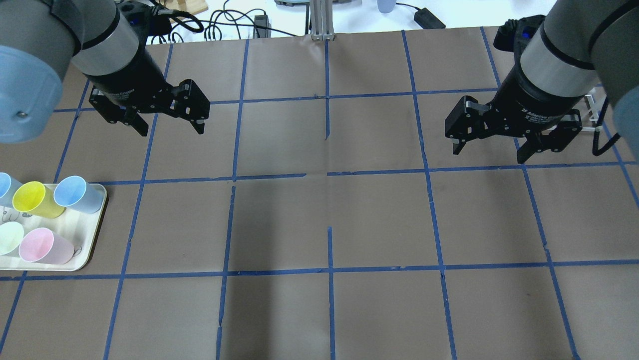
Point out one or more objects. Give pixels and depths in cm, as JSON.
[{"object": "aluminium frame post", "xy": [321, 11], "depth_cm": 97.0}, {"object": "blue cup on desk", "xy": [384, 6], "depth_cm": 118.8}, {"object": "black power adapter", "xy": [262, 28], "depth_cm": 118.6}]
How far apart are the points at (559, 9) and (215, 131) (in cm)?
82.0
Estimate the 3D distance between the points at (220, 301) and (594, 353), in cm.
77.4
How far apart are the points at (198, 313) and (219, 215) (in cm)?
22.5
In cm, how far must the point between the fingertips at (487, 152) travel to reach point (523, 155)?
4.6
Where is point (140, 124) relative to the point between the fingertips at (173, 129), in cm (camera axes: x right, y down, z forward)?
-4.5, -0.5, -1.7
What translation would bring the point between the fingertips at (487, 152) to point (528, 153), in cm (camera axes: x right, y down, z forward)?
4.0, 0.4, -3.4
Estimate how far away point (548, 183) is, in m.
0.838
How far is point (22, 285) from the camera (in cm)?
80.6
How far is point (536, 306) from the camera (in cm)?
73.6
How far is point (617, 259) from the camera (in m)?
0.766
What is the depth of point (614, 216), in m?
0.801
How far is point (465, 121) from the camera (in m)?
0.440
